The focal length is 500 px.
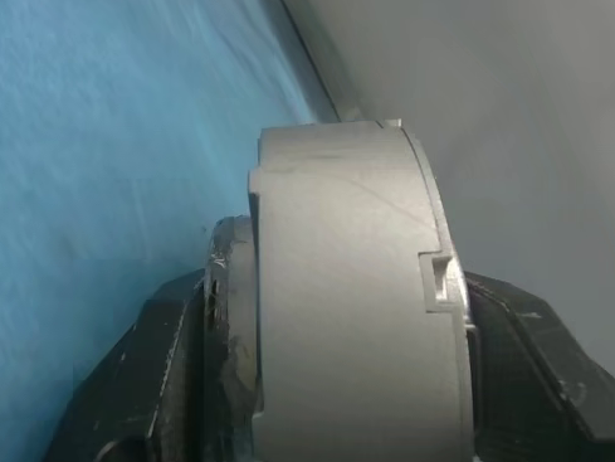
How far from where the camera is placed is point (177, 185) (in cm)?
15.3

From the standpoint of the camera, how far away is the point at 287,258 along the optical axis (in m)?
0.075

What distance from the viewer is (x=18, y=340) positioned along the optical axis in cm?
7.9

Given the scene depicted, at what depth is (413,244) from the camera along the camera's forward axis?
0.077m

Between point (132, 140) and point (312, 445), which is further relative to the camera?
point (132, 140)

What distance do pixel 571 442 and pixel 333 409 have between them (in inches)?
1.17

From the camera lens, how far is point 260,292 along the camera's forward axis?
7.2cm

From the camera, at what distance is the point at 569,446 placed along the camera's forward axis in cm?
6.2

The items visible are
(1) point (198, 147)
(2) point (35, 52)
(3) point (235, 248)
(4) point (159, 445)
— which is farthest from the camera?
(1) point (198, 147)

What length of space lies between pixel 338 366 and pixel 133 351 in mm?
30

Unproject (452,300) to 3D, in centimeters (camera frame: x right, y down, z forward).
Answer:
(2.1, 1.0, 7.3)

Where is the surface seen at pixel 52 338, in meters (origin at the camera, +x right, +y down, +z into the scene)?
(-0.044, 0.019, 0.083)

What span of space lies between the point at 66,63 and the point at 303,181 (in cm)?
9.1

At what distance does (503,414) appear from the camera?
7.5cm

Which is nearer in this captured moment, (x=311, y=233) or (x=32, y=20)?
(x=311, y=233)

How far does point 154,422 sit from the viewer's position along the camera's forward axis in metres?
0.061

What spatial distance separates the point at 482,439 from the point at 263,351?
4.1 centimetres

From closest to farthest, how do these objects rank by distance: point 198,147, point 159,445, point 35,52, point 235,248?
1. point 159,445
2. point 235,248
3. point 35,52
4. point 198,147

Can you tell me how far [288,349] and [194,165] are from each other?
0.383ft

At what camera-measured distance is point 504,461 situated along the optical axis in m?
0.075

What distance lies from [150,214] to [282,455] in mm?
82

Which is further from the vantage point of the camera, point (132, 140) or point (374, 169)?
point (132, 140)

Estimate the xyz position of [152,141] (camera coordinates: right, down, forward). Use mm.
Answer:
(-49, -28, 154)
